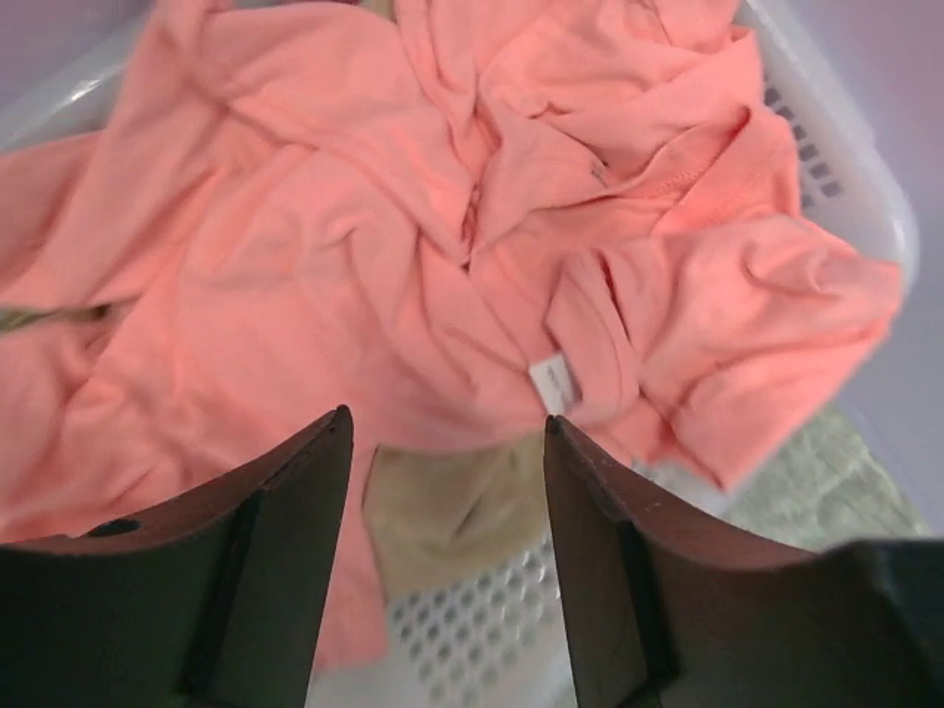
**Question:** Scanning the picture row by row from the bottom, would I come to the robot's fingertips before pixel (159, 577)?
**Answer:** no

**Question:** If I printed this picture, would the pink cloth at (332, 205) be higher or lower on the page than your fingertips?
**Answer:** higher

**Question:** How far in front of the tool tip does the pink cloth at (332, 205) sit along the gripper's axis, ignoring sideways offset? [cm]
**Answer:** 9.5 centimetres

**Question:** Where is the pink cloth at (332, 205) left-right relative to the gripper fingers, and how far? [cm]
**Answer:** left 4.5 centimetres

